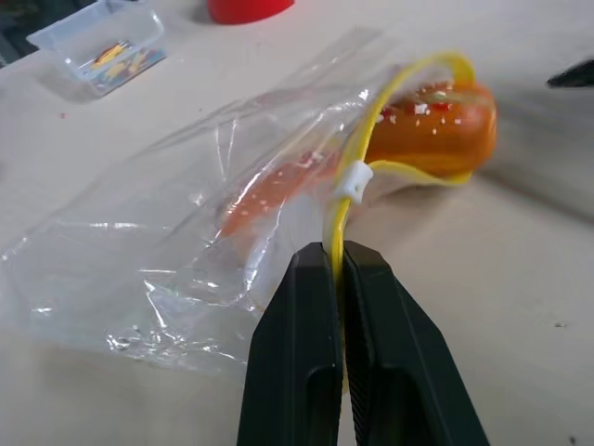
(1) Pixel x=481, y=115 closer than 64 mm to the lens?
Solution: No.
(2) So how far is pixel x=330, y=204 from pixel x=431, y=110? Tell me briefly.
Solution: It comes to 91 mm.
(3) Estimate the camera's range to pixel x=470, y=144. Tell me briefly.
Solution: I'd estimate 157 mm.
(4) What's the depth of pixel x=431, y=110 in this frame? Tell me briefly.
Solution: I'd say 156 mm.
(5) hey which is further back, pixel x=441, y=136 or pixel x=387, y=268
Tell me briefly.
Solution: Pixel x=441, y=136 is the farther one.
